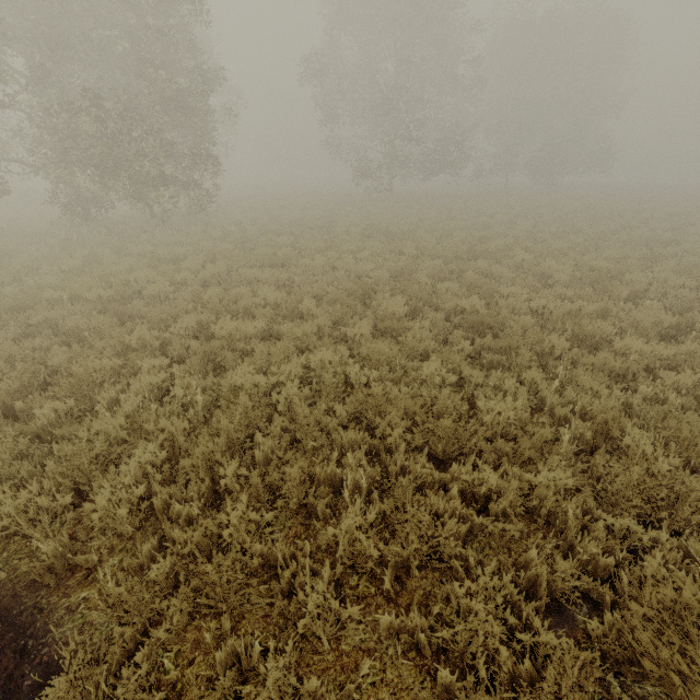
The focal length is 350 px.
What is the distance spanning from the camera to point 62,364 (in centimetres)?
591

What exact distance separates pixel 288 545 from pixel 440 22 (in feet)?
108

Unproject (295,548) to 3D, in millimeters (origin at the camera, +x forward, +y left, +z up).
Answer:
(3498, 541, -1984)

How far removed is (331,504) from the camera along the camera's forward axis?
389 centimetres

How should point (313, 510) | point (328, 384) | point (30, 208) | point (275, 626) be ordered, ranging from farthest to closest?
point (30, 208) → point (328, 384) → point (313, 510) → point (275, 626)

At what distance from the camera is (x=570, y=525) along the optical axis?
3318 mm

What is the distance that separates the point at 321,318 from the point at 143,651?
5.67 meters

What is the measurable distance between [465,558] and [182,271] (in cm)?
995

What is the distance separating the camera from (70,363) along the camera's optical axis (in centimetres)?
616

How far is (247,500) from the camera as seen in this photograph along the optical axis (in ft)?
12.4

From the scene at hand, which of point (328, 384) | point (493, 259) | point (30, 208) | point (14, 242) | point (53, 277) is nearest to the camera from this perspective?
point (328, 384)

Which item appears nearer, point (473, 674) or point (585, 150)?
point (473, 674)

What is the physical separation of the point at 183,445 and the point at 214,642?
88.7 inches

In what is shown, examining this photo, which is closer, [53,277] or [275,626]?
[275,626]

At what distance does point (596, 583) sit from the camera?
3.04 meters

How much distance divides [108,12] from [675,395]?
73.9ft

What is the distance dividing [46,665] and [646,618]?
4613 millimetres

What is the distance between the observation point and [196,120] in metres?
17.1

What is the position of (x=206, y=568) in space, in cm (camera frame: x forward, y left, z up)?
(263, 108, -164)

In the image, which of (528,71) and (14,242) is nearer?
(14,242)

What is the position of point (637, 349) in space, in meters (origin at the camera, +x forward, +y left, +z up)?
(6.14, -5.04, 0.01)
